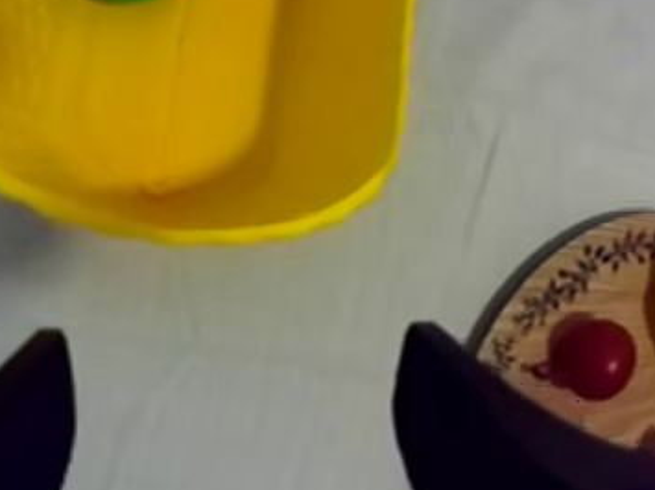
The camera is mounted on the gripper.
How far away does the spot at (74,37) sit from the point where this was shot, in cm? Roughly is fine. Around 36 centimeters.
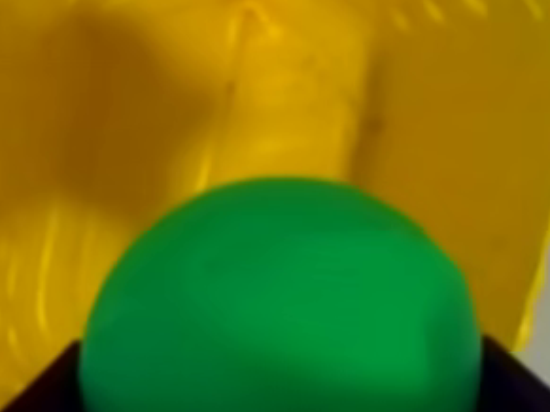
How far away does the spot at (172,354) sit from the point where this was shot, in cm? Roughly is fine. Around 10 centimeters.
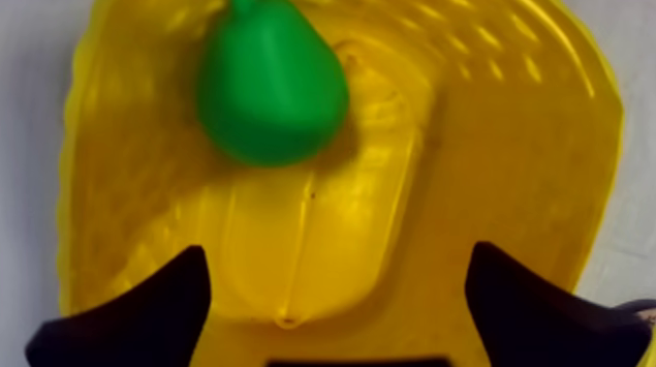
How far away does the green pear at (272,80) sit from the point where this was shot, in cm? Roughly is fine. Around 15 centimeters.
